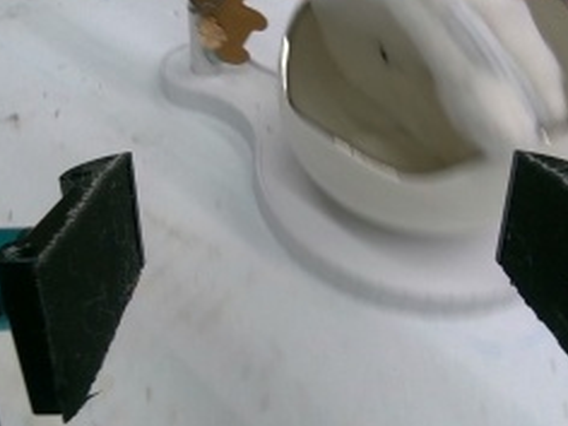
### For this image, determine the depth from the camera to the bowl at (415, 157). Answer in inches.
7.7in.

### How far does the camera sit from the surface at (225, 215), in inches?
10.4in.

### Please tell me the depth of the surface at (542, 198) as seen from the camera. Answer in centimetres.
10.0cm.

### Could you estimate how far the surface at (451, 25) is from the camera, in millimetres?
163mm.

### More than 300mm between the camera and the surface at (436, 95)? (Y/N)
N.

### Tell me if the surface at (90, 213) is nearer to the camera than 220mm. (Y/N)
Y.

